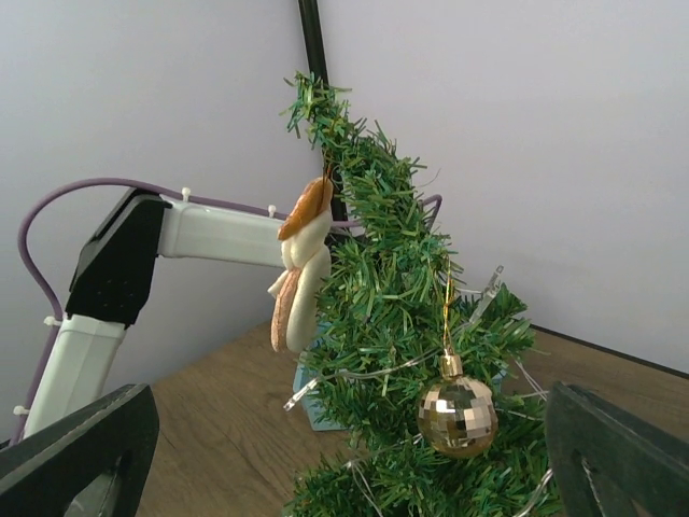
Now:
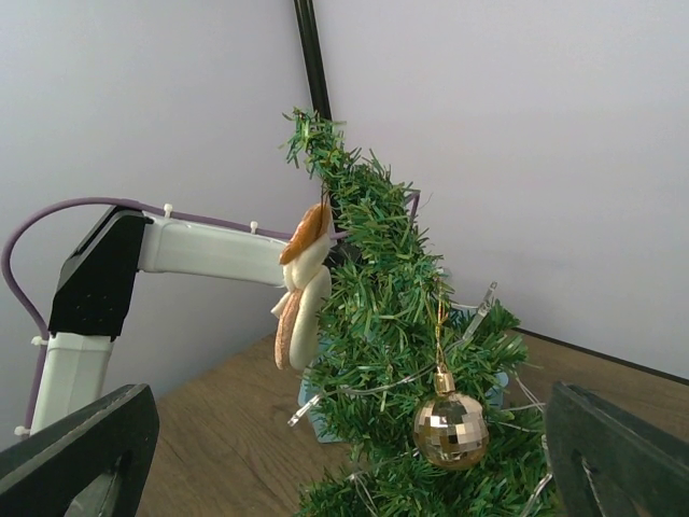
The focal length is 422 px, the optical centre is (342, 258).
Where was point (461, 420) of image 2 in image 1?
[469, 405]
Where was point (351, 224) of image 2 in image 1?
[354, 199]
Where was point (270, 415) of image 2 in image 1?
[264, 402]
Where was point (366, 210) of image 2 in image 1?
[371, 183]
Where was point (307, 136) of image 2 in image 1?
[310, 102]
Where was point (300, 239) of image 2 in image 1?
[300, 214]
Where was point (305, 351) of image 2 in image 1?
[302, 333]
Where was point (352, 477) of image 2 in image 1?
[349, 465]
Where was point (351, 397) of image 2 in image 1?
[350, 382]
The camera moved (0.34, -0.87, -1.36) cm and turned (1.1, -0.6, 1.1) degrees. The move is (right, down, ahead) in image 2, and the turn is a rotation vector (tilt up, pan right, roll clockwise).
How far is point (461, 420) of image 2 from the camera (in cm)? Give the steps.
In image 1: (469, 405)
Lens distortion: small
Without the rotation = (469, 405) rotated by (-1.1, 0.6, -1.1) degrees = (478, 412)
Disparity in x = 478 − 461 = 17 px
Pixels from centre = 478 − 342 = 136 px
Depth = (focal length × move right − pixels from centre × move ahead) ÷ disparity = (422 × 0.34 − 136 × (-1.36)) ÷ 17 = (143.48 − (-184.96)) ÷ 17 = 328.44 ÷ 17 = 19.3 cm
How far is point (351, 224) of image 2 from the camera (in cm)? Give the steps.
In image 1: (354, 199)
Lens distortion: small
Without the rotation = (354, 199) rotated by (-1.1, 0.6, -1.1) degrees = (357, 207)
Disparity in y = 207 − 224 = -17 px
Pixels from centre = 207 − 258 = -51 px
Depth = (focal length × move down − pixels from centre × move ahead) ÷ disparity = (422 × (-0.87) − (-51) × (-1.36)) ÷ (-17) = (-367.14 − 69.36) ÷ (-17) = -436.5 ÷ (-17) = 25.7 cm
